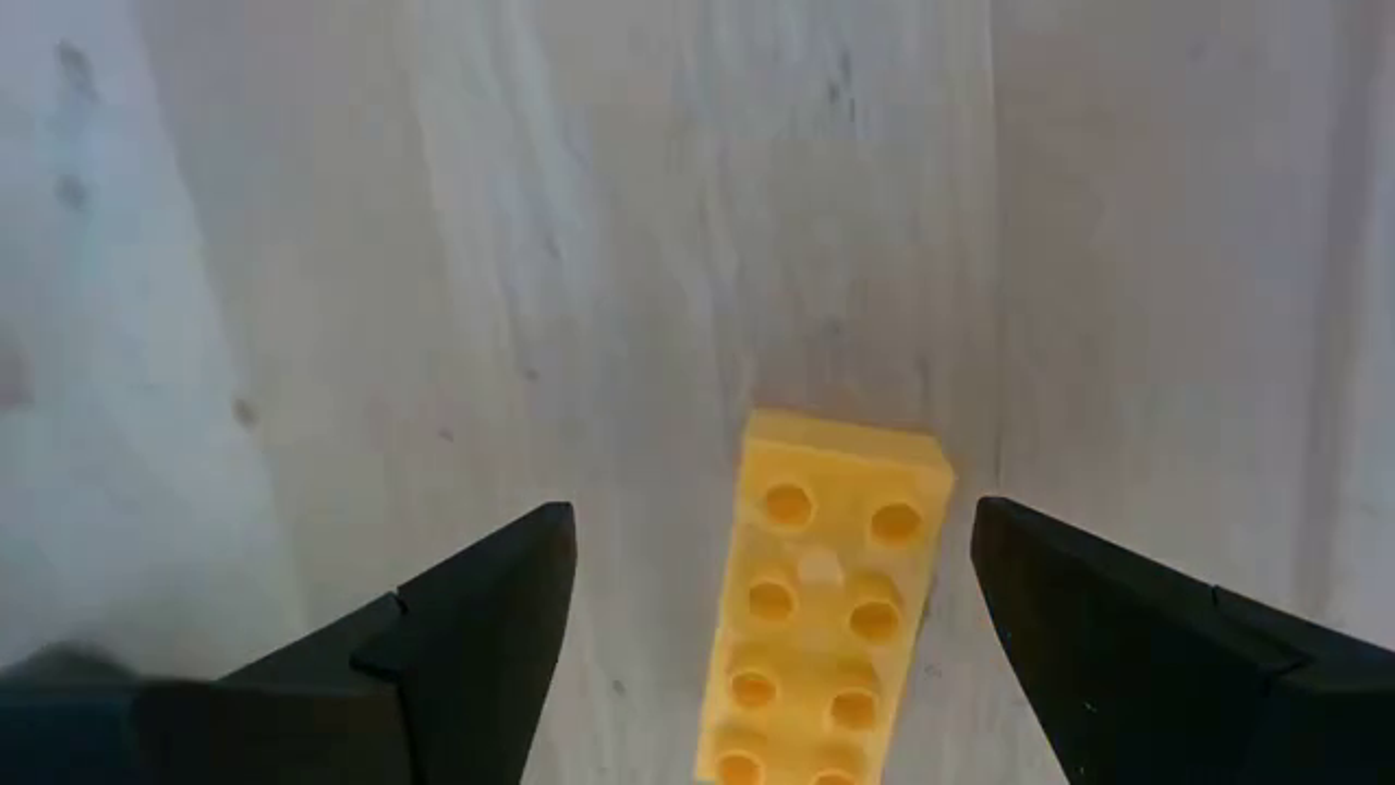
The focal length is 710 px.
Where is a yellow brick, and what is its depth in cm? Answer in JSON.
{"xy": [844, 487], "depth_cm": 10.6}
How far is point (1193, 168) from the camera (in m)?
0.106
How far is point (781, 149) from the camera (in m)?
0.113
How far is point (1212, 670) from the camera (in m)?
0.062
